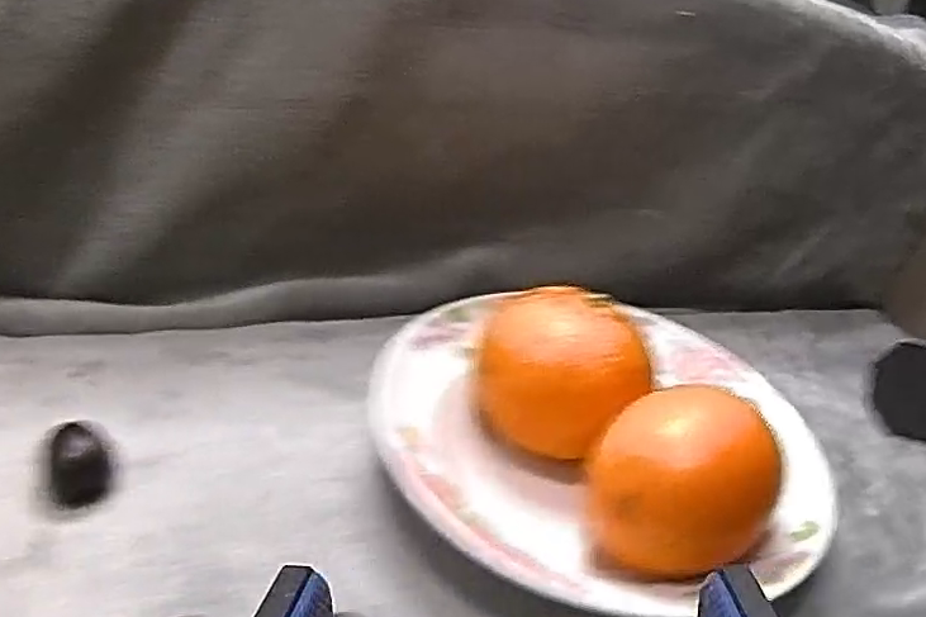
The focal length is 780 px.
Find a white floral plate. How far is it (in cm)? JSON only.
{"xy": [513, 512], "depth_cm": 27.5}
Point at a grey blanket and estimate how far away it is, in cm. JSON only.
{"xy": [133, 72], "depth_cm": 26.6}
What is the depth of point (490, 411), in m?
0.290
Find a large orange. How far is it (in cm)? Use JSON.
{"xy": [689, 473], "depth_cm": 23.5}
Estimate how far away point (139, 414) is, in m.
0.274
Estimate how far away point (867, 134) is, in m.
0.425
